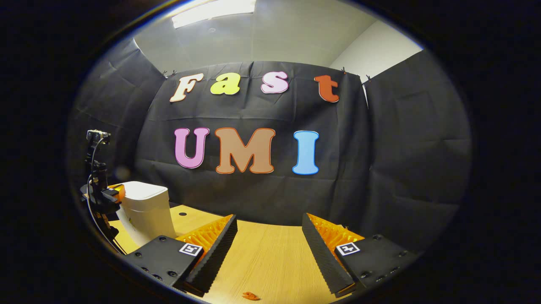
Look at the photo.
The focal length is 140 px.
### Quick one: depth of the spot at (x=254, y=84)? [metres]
About 0.808 metres from the camera.

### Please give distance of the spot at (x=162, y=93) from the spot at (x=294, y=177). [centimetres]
~124.8 centimetres

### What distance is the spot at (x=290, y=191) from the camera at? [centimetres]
Around 77.2 centimetres.

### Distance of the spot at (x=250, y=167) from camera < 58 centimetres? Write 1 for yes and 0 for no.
0

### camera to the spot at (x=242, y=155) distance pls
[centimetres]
I'd say 80.3 centimetres.

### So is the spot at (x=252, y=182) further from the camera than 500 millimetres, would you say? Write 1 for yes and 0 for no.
1

